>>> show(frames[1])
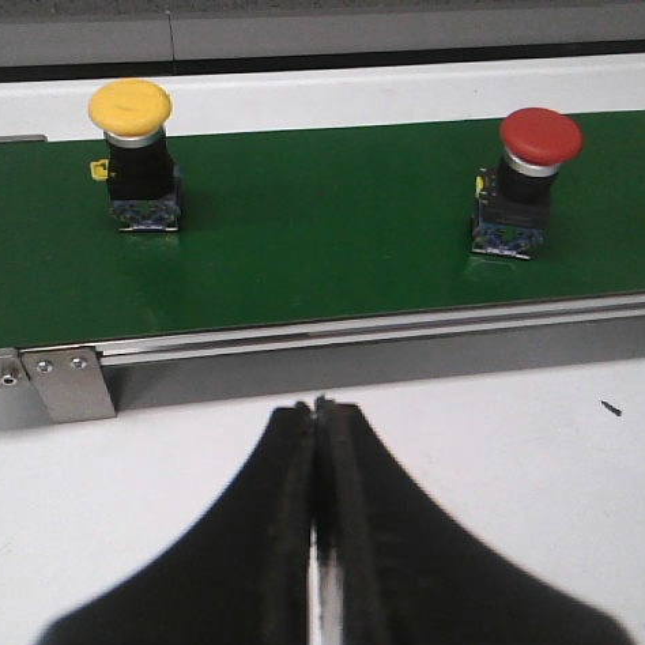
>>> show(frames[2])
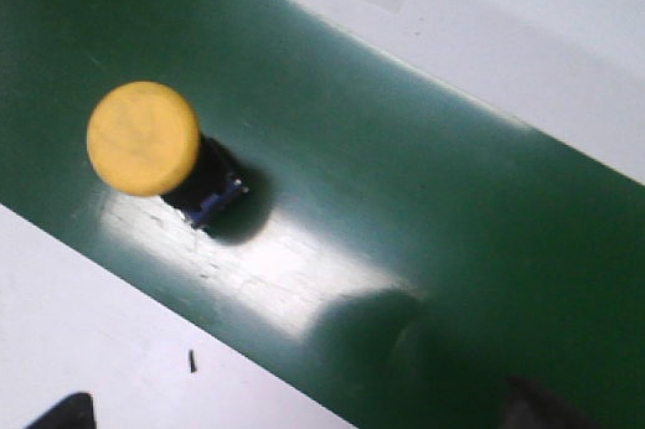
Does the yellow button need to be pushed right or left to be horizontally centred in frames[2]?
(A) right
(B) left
A
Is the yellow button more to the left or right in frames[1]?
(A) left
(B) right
A
